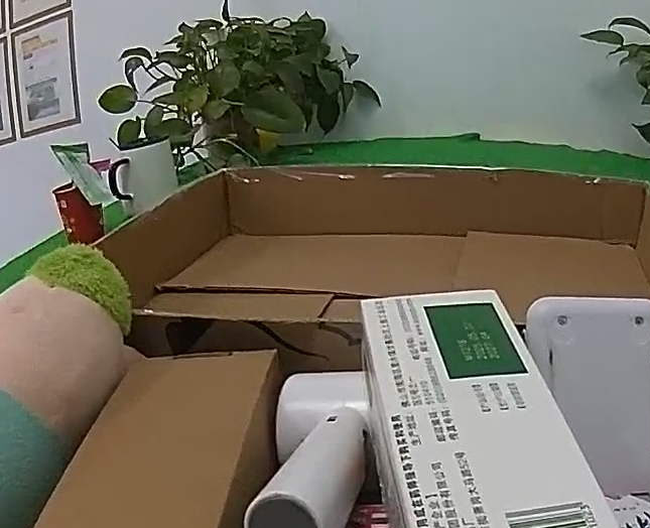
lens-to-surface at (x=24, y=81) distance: 151.2 cm
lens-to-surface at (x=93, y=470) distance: 21.6 cm
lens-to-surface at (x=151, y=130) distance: 118.3 cm
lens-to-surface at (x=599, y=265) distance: 51.8 cm
